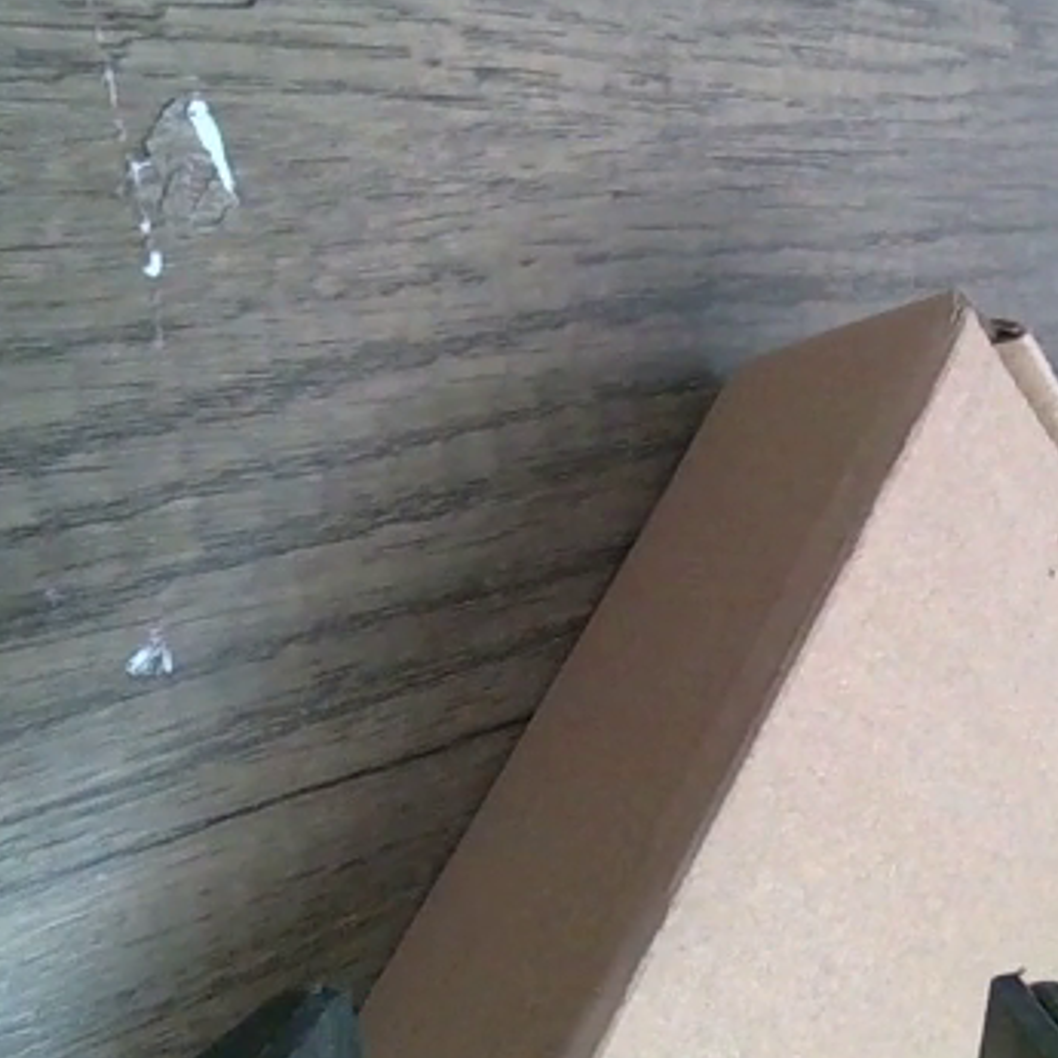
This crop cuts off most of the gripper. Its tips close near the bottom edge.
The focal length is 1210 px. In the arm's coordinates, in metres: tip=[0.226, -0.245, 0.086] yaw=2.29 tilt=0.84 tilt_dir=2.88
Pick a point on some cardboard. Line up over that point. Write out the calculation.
Cardboard: pixel (887, 737)
Where the gripper would land: (257, 891)
Error right in the picture: about 0.059 m
Error up in the picture: about 0.019 m
Picture right, in the arm's axes = (cos(yaw), sin(yaw)) = (cos(2.29), sin(2.29)) = (-0.659, 0.752)
Picture up, in the arm's axes = (-sin(yaw), cos(yaw)) = (-0.752, -0.659)
Move = error right * picture right + error up * picture up = 0.059 * (-0.659, 0.752) + 0.019 * (-0.752, -0.659) = (-0.053, 0.032) m
New position = tip + move = (0.226, -0.245) + (-0.053, 0.032) = (0.173, -0.213) m
Distance to move = sqrt((-0.053)^2 + 0.032^2) = 0.062 m
Lined up before moving (within 0.02 m)? 0.062 >= 0.02, so no
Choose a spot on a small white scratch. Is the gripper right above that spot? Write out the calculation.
Small white scratch: pixel (200, 108)
Where the gripper would land: (257, 891)
Error right in the picture: about -0.006 m
Error up in the picture: about 0.097 m
Picture right, in the arm's axes = (cos(yaw), sin(yaw)) = (cos(2.29), sin(2.29)) = (-0.659, 0.752)
Picture up, in the arm's axes = (-sin(yaw), cos(yaw)) = (-0.752, -0.659)
Move = error right * picture right + error up * picture up = -0.006 * (-0.659, 0.752) + 0.097 * (-0.752, -0.659) = (-0.069, -0.068) m
New position = tip + move = (0.226, -0.245) + (-0.069, -0.068) = (0.157, -0.313) m
Distance to move = sqrt((-0.069)^2 + (-0.068)^2) = 0.097 m
Lined up (within 0.02 m)? 0.097 >= 0.02, so no
